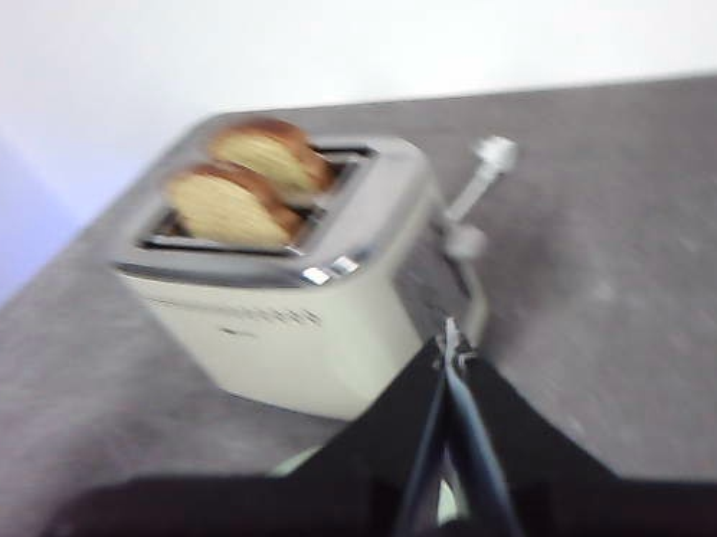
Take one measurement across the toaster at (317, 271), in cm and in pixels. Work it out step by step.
Physical span ≈ 28.7 cm
Endpoints: (115, 248), (482, 291)
Span in pixels = sqrt((482 - 115)^2 + (291 - 248)^2) = 370 px
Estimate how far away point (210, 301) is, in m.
0.46
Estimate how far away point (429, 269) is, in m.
0.46
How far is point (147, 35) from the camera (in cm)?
106.0
